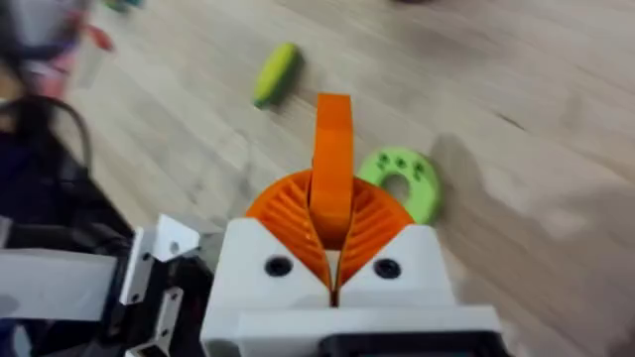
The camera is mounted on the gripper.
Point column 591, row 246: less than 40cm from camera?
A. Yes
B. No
A.
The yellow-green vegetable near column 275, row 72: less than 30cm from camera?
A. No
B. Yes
A.
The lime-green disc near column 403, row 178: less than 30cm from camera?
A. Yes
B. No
B.
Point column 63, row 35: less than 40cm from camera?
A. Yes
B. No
B.
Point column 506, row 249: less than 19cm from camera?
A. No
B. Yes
A.
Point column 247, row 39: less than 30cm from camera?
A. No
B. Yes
A.
